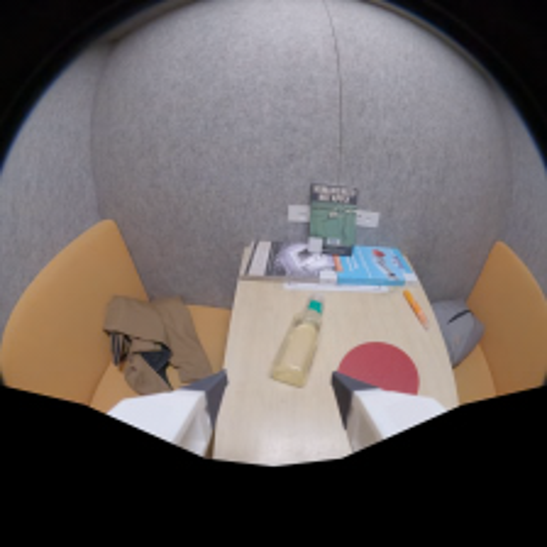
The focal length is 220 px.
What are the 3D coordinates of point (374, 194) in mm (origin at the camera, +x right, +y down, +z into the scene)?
(311, -249, 570)

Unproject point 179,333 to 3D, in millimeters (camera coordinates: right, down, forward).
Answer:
(-343, 213, 706)

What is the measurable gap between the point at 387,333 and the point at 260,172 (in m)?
0.547

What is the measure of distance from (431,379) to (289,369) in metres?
0.305

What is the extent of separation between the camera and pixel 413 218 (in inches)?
23.26

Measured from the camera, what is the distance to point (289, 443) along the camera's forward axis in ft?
0.835

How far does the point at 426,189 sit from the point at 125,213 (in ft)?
3.647

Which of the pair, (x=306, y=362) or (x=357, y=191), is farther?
(x=357, y=191)

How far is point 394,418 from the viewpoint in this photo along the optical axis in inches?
2.39

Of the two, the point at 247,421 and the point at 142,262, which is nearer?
the point at 247,421

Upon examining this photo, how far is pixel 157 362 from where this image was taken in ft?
1.936

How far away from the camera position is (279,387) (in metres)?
0.342

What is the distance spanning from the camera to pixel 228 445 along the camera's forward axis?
0.815ft

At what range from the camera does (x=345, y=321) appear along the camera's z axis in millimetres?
459

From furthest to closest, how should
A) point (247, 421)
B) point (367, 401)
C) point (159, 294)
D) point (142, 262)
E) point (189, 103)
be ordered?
1. point (159, 294)
2. point (142, 262)
3. point (189, 103)
4. point (247, 421)
5. point (367, 401)

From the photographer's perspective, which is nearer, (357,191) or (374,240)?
(357,191)

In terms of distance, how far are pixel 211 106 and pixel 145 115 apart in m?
0.259

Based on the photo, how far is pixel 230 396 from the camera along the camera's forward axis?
325mm

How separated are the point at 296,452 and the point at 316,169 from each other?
0.664 meters

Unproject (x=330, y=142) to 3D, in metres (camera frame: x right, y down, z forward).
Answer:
(0.161, -0.372, 0.501)

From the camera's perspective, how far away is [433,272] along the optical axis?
0.696m

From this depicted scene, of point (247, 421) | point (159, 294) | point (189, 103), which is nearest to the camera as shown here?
point (247, 421)

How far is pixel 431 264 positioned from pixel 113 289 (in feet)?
4.251
